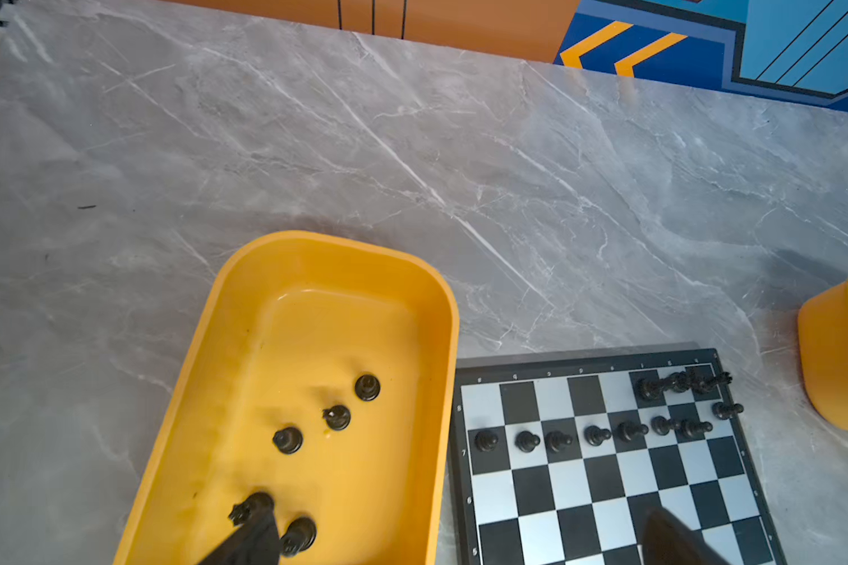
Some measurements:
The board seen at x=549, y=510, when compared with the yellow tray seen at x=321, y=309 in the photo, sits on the right.
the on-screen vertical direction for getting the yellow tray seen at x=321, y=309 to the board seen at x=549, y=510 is down
